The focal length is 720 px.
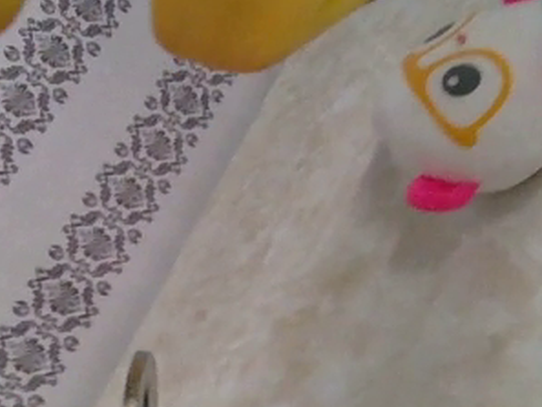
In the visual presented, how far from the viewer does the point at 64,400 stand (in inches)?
23.51

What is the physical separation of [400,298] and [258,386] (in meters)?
0.110

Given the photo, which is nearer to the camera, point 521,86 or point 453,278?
point 521,86

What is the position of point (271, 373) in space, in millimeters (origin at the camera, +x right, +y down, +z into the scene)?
(0, 113, 480)

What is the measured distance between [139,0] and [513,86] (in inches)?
16.32

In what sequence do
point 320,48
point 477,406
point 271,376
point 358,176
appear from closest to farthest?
point 477,406 < point 271,376 < point 358,176 < point 320,48

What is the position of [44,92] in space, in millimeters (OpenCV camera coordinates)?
(-201, -100, 626)

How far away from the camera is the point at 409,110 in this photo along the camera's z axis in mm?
433

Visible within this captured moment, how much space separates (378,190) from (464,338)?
0.527 ft

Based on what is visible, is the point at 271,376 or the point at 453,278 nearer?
the point at 453,278

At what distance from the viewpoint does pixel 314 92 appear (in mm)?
709

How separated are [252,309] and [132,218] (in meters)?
0.183

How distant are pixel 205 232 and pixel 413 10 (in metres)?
0.271

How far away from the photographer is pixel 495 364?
1.240 ft

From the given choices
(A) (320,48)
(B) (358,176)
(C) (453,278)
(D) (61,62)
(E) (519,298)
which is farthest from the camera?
(A) (320,48)

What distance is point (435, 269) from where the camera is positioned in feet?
1.477

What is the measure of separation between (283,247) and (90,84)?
244 mm

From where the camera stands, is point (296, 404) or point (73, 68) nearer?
point (296, 404)

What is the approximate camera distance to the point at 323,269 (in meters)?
0.520

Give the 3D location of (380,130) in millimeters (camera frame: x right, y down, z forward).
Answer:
(64, -44, 459)

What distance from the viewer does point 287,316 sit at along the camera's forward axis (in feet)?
1.675

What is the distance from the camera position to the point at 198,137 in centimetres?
73.1

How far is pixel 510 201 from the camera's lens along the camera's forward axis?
0.447 metres
